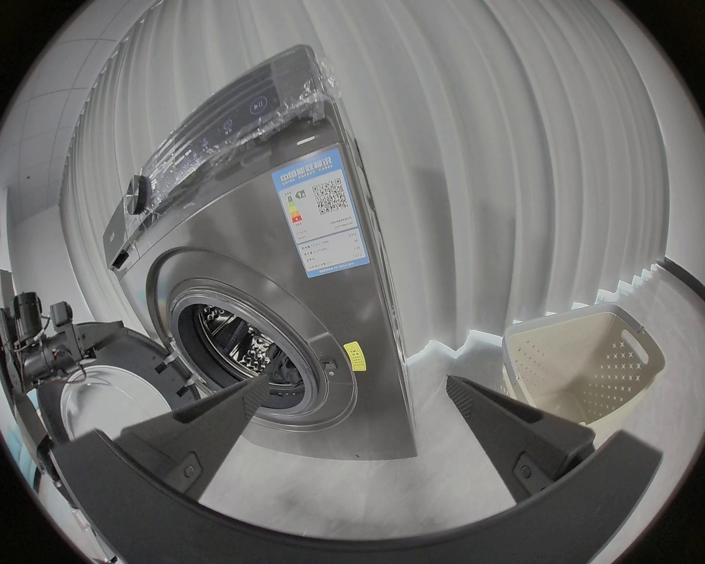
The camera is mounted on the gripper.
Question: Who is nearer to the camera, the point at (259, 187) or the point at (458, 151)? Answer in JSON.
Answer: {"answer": "point at (259, 187)"}

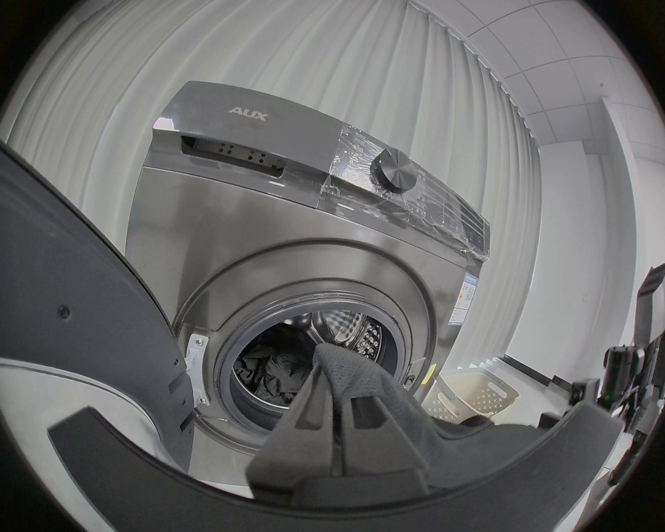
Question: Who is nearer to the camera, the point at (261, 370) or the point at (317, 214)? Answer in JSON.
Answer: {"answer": "point at (317, 214)"}

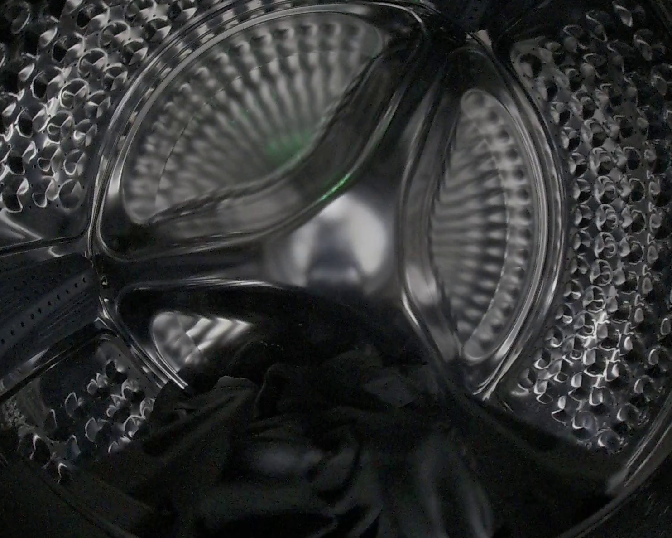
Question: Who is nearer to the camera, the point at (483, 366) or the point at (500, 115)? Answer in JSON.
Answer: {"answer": "point at (500, 115)"}

